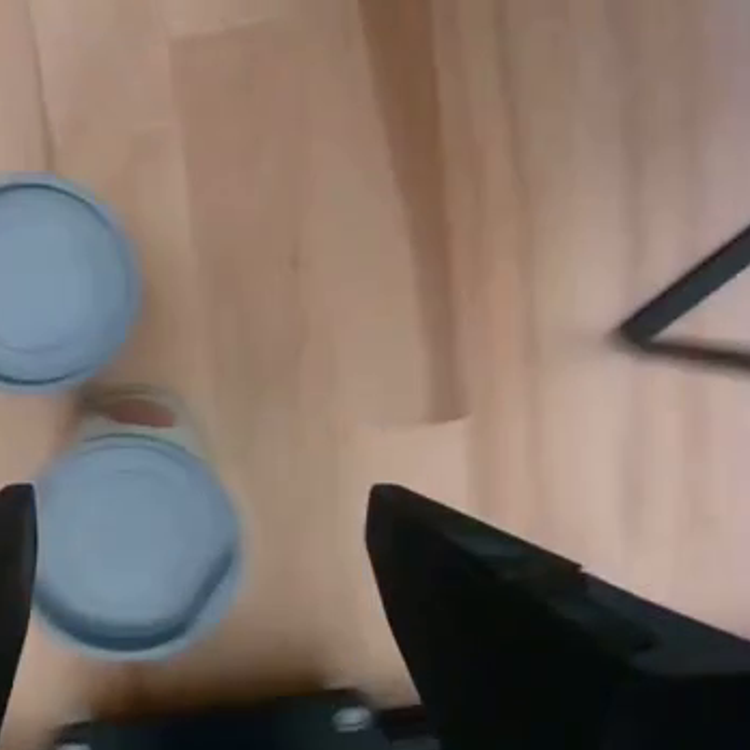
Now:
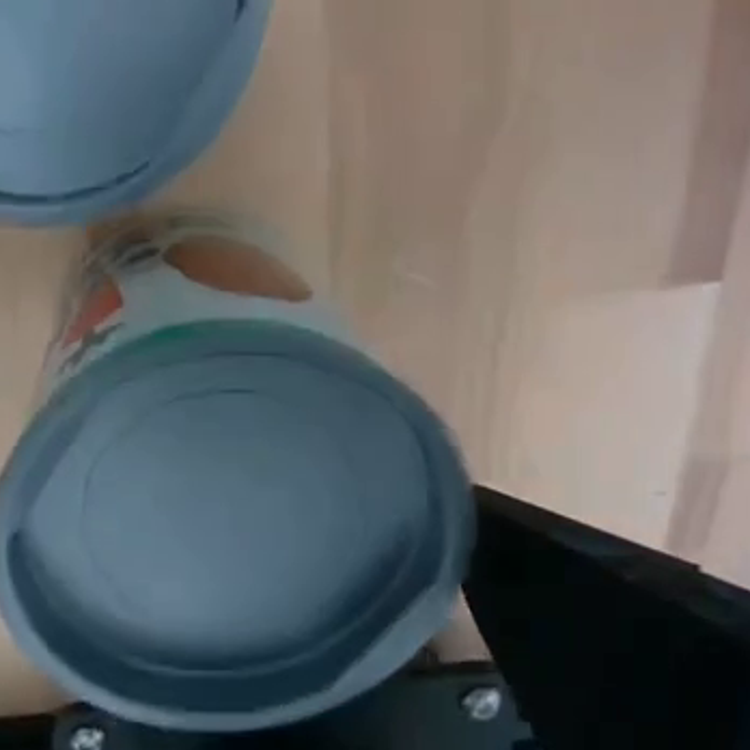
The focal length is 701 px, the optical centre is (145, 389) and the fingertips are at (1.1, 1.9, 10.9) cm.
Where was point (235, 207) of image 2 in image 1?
[155, 385]
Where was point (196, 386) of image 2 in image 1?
[105, 469]
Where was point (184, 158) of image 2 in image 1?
[108, 355]
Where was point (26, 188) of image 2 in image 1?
[29, 376]
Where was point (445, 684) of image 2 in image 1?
[324, 702]
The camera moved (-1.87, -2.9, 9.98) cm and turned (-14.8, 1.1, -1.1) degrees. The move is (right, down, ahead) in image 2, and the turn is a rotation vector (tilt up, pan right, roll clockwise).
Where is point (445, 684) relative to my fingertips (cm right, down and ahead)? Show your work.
In image 1: (324, 702)
Lens distortion: small
Corrected for the turn = (324, 702) rotated by (14.8, -1.1, 1.1) degrees = (293, 505)
Shift in y = 505 - 684 = -179 px
Pixels from centre = 505 - 389 = 116 px
Depth = (focal length * move down - pixels from centre * move ahead) / shift = (701 * (-2.9) - 116 * 9.98) / (-179) = (-2032.9 - 1157.68) / (-179) = -3190.58 / (-179) = 17.8 cm
Right of the camera = (x - centre x) * depth / focal length = (445 - 145) * 17.8 / 701 = 7.6 cm
Down from the camera = (y - centre y) * depth / focal length = (684 - 389) * 17.8 / 701 = 7.5 cm
From the fingertips = (right, down, depth) - fingertips = (7.6, 7.5, 17.8) - (1.1, 1.9, 10.9) = (6.5, 5.6, 6.9) cm
If I closed now, would that point be between the fingertips? no
